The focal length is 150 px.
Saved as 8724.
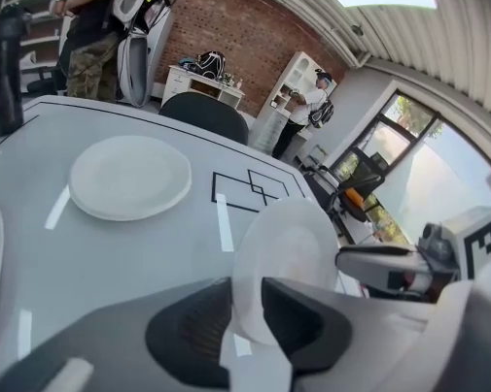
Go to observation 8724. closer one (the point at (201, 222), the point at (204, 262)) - The point at (204, 262).
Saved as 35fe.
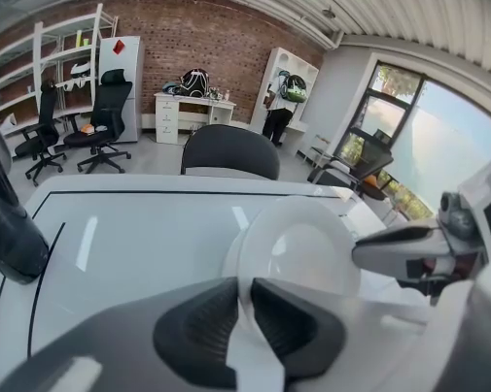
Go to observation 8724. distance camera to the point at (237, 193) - 9 inches.
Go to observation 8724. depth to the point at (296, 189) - 14 inches.
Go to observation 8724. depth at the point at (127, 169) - 6 inches.
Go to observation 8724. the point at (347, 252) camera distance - 6 inches.
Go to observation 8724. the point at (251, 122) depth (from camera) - 116 inches.
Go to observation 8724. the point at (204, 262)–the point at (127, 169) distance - 6 inches.
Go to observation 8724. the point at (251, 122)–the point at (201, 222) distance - 126 inches.
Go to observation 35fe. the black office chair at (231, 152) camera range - 25 inches.
